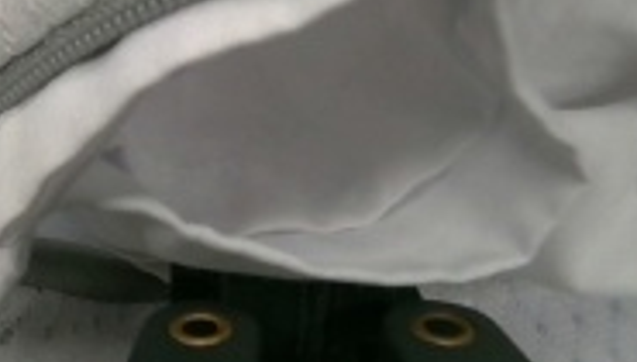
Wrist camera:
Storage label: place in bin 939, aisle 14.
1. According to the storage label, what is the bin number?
The bin number is 939.
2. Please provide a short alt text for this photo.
A close-up view of pale fabric with a grey zip, above dark gripper parts fitted with brass-coloured rings.
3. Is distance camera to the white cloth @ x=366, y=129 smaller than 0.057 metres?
Nope
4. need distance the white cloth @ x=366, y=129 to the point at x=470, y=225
0.016 metres
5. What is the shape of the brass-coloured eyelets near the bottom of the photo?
Round, like rings
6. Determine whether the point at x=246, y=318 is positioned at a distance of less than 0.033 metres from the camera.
Nope
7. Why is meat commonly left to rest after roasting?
Resting allows the juices to redistribute, so that the meat remains moist when it is carved.
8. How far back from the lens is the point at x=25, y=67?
0.074 metres
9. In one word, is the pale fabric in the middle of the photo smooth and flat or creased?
Creased
